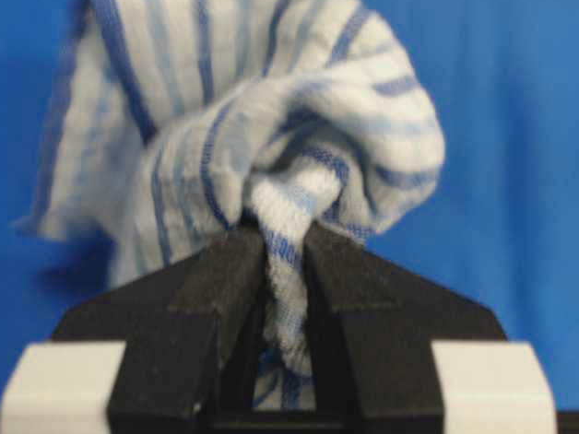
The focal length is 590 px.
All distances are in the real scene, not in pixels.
straight-line distance the spot at [40, 244] to the spot at [488, 32] = 237 millimetres.
straight-line distance the spot at [172, 219] to the spot at [14, 72] = 187 millimetres.
straight-line distance the spot at [41, 360] to the spot at [491, 210] = 218 millimetres.
depth at the spot at [172, 219] = 141 millimetres.
the spot at [41, 360] distance from viewpoint = 91 millimetres.
distance from camera to the spot at [572, 52] = 293 millimetres.
